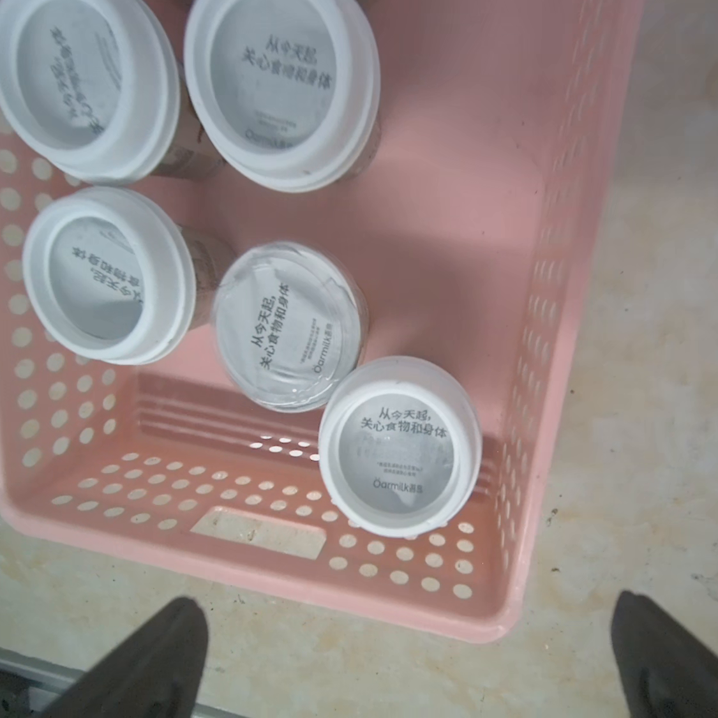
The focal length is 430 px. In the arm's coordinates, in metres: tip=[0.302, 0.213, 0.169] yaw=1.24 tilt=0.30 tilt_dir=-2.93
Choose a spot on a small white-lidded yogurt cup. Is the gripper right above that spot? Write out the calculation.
Small white-lidded yogurt cup: pixel (400, 437)
Spot straight below the gripper: (446, 448)
Offset right in the image ≈ -0.019 m
Offset up in the image ≈ 0.002 m
Image right, in the arm's axes = (cos(yaw), sin(yaw)) = (cos(1.24), sin(1.24)) = (0.325, 0.946)
Image up, in the arm's axes = (-sin(yaw), cos(yaw)) = (-0.946, 0.325)
Move = offset right × image right + offset up × image up = -0.019 × (0.325, 0.946) + 0.002 × (-0.946, 0.325) = (-0.008, -0.017) m
New position = tip + move = (0.302, 0.213) + (-0.008, -0.017) = (0.294, 0.196) m
Length of the move = √((-0.008)² + (-0.017)²) = 0.019 m
Lined up (within 0.02 m)? 0.019 < 0.02, so yes
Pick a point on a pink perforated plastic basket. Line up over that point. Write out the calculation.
Pink perforated plastic basket: pixel (459, 232)
Spot straight below the gripper: (446, 448)
Offset right in the image ≈ -0.002 m
Offset up in the image ≈ 0.082 m
Image right, in the arm's axes = (cos(yaw), sin(yaw)) = (cos(1.24), sin(1.24)) = (0.325, 0.946)
Image up, in the arm's axes = (-sin(yaw), cos(yaw)) = (-0.946, 0.325)
Move = offset right × image right + offset up × image up = -0.002 × (0.325, 0.946) + 0.082 × (-0.946, 0.325) = (-0.078, 0.025) m
New position = tip + move = (0.302, 0.213) + (-0.078, 0.025) = (0.224, 0.238) m
Length of the move = √((-0.078)² + 0.025²) = 0.082 m
Lined up before moving (within 0.02 m)? 0.082 ≥ 0.02, so no
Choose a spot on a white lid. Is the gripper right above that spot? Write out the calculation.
White lid: pixel (276, 25)
Spot straight below the gripper: (446, 448)
Offset right in the image ≈ -0.063 m
Offset up in the image ≈ 0.143 m
Image right, in the arm's axes = (cos(yaw), sin(yaw)) = (cos(1.24), sin(1.24)) = (0.325, 0.946)
Image up, in the arm's axes = (-sin(yaw), cos(yaw)) = (-0.946, 0.325)
Move = offset right × image right + offset up × image up = -0.063 × (0.325, 0.946) + 0.143 × (-0.946, 0.325) = (-0.156, -0.013) m
New position = tip + move = (0.302, 0.213) + (-0.156, -0.013) = (0.146, 0.200) m
Length of the move = √((-0.156)² + (-0.013)²) = 0.157 m
Lined up (within 0.02 m)? 0.157 ≥ 0.02, so no
